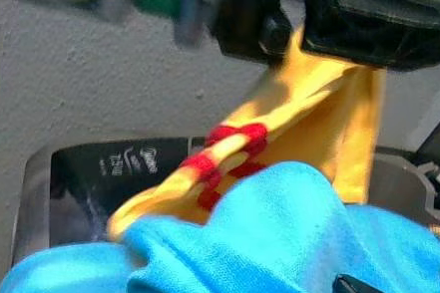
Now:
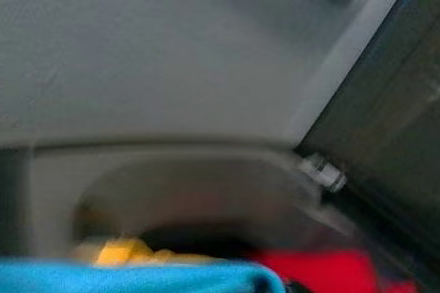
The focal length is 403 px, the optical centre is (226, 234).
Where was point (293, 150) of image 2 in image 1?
[407, 159]
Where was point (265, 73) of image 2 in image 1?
[389, 93]
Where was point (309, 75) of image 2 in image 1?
[435, 95]
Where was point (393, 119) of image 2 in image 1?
out of view
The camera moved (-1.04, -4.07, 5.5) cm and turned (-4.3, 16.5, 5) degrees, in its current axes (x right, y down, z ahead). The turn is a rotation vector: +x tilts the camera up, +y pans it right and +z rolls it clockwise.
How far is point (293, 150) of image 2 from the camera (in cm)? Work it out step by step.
In image 1: (407, 159)
Lens distortion: small
Corrected for the turn = (407, 159) rotated by (4.3, -16.5, -5) degrees = (275, 124)
Disparity in y = 124 - 150 = -26 px
Pixels from centre = 124 - 234 = -110 px
Depth = (focal length · move down - pixels from centre · move ahead) / disparity = (403 · (-4.07) - (-110) · 5.5) / (-26) = (-1640.21 - (-605)) / (-26) = -1035.21 / (-26) = 39.8 cm
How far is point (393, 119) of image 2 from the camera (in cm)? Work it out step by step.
In image 1: out of view, so can't triangulate
Depth ≈ 36.7 cm
